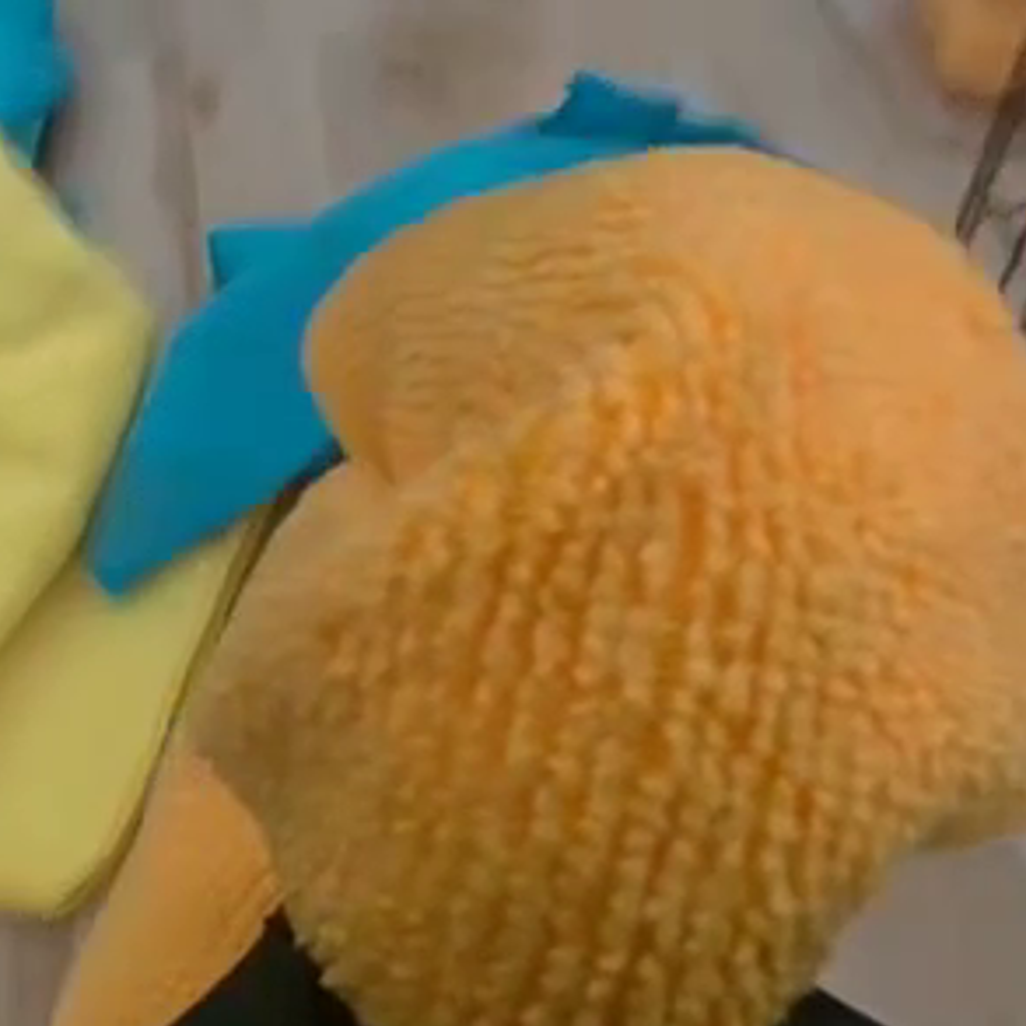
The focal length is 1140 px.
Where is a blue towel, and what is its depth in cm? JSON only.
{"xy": [232, 435], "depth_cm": 29.6}
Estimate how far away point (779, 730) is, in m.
0.064
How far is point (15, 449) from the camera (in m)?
0.300
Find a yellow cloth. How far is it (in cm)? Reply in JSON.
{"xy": [705, 642], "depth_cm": 6.5}
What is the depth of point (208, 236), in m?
0.341
